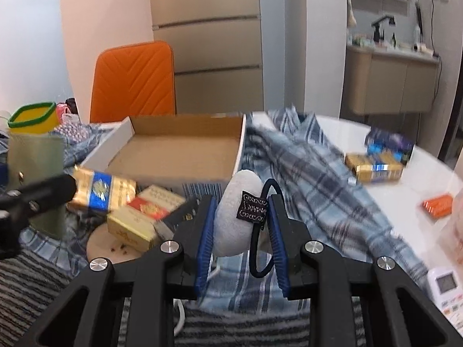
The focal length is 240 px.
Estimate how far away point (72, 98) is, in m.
2.603
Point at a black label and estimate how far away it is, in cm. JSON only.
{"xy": [253, 209], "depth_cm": 11.0}
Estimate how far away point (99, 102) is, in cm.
75.3
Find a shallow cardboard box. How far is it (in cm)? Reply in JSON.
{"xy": [168, 151], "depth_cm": 40.4}
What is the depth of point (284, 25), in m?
1.503
